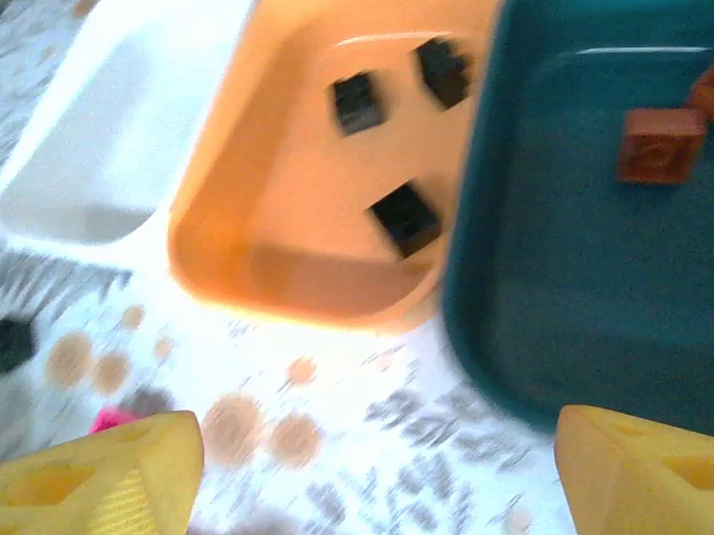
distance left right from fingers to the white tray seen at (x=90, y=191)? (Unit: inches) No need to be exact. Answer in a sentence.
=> Lining my fingers up with the white tray seen at (x=90, y=191) takes a sideways move of 9 in to the left.
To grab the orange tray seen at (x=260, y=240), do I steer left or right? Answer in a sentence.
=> In the photo, the orange tray seen at (x=260, y=240) is found to the left of the gripper.
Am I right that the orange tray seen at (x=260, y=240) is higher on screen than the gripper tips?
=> Yes.
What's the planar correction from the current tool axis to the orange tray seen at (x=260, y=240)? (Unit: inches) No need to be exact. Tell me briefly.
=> It's 3 in to the left and 2 in down.
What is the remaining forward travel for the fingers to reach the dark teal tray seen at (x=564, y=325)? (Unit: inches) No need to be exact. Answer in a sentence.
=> The along-axis distance from the fingertips to the dark teal tray seen at (x=564, y=325) works out to 5 in.
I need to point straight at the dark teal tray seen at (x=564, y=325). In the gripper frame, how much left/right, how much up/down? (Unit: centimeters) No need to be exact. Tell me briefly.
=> You'd move 10 cm to the right and 6 cm down.
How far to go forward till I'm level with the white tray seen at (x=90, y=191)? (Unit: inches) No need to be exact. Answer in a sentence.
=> Ignoring sideways offset, the white tray seen at (x=90, y=191) is ahead of the fingertips along the approach axis by 12 in.
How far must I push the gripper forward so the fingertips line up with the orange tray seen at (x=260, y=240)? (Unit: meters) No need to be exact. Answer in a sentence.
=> The forward distance from the fingertips along the approach axis to the orange tray seen at (x=260, y=240) is 0.22 m.
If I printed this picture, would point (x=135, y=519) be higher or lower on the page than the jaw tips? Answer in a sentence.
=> Point (x=135, y=519) is lower in the picture.
